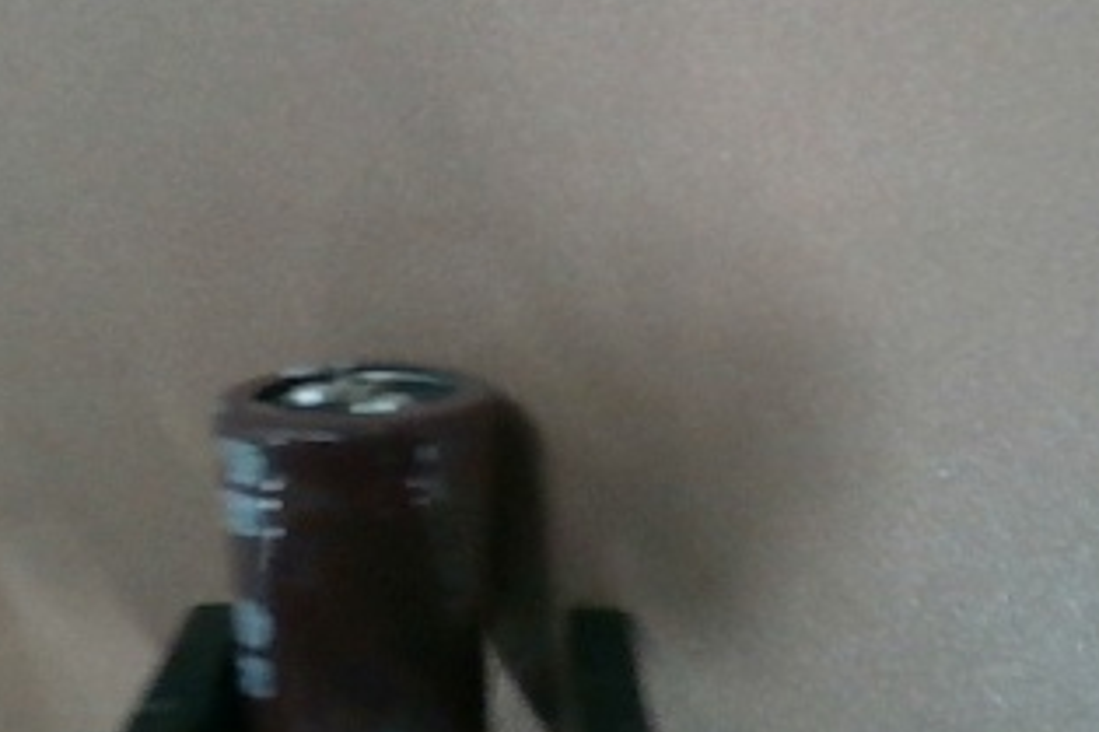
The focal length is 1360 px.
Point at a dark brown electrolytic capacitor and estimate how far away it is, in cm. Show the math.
Pixel: (358, 467)
Endpoints: (243, 686), (484, 686)
Size in pixels = 484 - 243 = 241 px
Actual size: about 2.5 cm
Distance = focal length * actual size / size in pixels = 1360 * 2.5 / 241 = 14.1 cm
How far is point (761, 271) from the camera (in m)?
0.152
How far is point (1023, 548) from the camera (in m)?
0.151
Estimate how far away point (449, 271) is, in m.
0.157
